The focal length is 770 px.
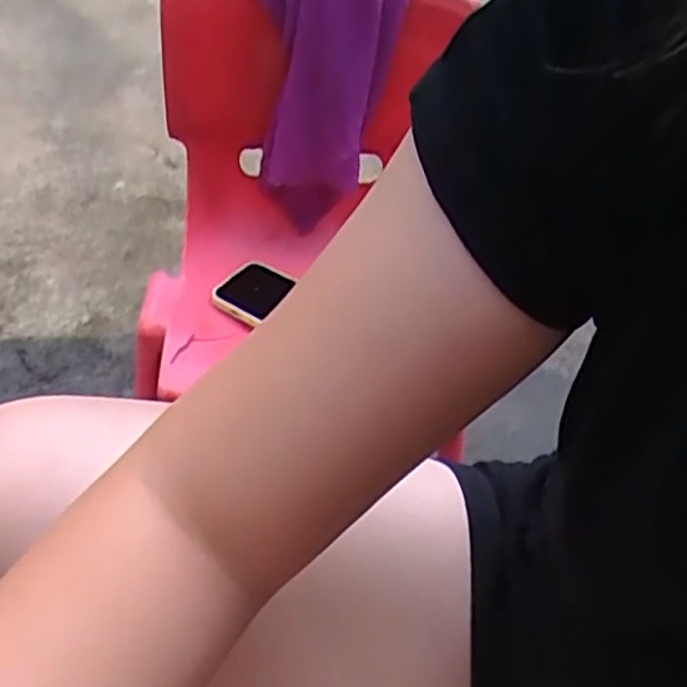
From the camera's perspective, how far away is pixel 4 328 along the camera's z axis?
1012 mm

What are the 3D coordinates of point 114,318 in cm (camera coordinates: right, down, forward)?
(-31.9, -3.5, 105.8)

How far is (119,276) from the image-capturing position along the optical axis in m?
1.120

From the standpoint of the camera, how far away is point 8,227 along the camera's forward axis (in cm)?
114.7

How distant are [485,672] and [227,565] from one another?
213mm

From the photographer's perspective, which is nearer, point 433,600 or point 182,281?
point 433,600

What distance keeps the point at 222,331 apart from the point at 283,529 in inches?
17.20

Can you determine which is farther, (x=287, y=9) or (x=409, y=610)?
(x=287, y=9)

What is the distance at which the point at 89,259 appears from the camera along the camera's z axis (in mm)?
1136

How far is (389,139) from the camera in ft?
2.465

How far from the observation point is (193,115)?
0.733m

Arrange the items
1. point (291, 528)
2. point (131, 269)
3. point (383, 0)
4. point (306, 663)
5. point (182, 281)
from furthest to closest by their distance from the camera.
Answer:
1. point (131, 269)
2. point (182, 281)
3. point (383, 0)
4. point (306, 663)
5. point (291, 528)

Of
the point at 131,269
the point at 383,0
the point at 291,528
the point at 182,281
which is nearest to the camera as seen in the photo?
the point at 291,528

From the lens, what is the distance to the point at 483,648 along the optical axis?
430mm

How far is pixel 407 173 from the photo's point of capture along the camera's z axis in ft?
0.849

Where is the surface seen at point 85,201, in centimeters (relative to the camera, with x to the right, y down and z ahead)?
(-42.2, -23.2, 124.6)

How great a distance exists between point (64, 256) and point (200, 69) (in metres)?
0.522

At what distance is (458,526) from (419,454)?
0.192 meters

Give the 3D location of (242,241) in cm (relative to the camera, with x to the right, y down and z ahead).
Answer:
(-10.7, -10.8, 80.9)

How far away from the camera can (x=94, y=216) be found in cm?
121.2

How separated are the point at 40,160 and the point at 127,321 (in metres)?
0.418

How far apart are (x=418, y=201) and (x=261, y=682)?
10.81 inches
